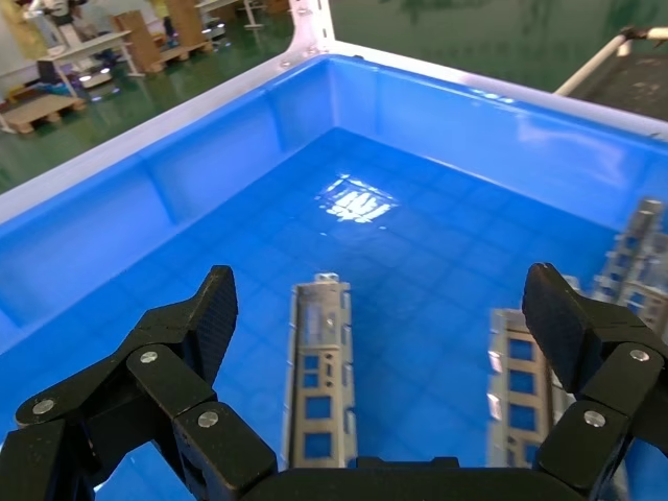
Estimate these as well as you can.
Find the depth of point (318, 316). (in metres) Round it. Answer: approximately 0.28 m
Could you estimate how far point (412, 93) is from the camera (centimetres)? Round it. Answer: approximately 39 cm
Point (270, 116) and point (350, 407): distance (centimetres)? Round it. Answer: approximately 27 cm
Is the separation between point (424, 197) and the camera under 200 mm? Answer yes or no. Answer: no
